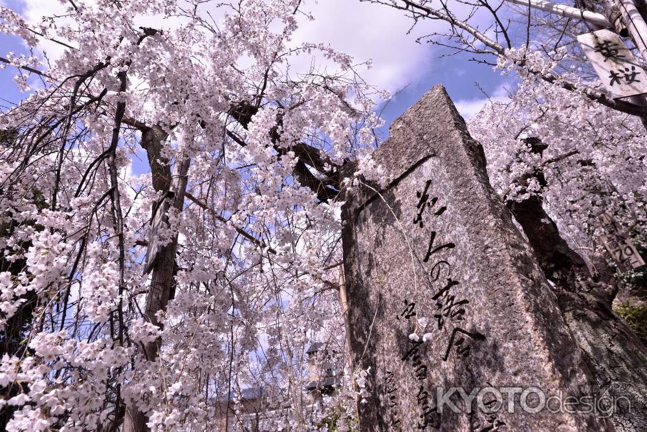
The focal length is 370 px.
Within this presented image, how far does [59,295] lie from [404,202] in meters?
1.90

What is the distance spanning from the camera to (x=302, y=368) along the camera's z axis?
3514mm

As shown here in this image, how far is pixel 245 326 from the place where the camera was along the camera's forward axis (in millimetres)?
2865

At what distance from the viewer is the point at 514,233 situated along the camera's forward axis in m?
1.68

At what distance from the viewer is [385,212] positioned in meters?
2.34

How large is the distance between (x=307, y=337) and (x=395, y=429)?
3.07ft

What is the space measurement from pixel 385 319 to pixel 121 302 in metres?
1.39

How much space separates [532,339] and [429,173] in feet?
3.26

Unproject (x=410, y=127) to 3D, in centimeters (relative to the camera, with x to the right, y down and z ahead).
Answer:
(55, -56, 234)

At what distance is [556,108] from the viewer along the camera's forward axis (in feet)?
16.6

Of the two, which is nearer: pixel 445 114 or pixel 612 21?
pixel 445 114

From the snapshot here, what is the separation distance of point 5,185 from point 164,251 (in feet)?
3.47

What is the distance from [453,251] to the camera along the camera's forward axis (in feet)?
5.89

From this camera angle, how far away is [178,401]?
1999 millimetres

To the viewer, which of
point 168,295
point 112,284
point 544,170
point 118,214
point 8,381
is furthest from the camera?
point 544,170

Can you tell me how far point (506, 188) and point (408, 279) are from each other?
3700 millimetres

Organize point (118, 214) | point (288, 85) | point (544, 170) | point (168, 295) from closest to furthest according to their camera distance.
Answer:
1. point (118, 214)
2. point (168, 295)
3. point (288, 85)
4. point (544, 170)

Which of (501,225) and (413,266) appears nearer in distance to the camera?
(501,225)

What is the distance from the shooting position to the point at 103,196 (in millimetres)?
2254

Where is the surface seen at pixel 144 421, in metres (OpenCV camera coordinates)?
(-1.19, 1.36, 2.48)

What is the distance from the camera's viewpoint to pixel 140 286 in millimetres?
2309

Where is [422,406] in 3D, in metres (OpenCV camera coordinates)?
(0.47, 0.90, 1.77)

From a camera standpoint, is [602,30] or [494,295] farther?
[602,30]
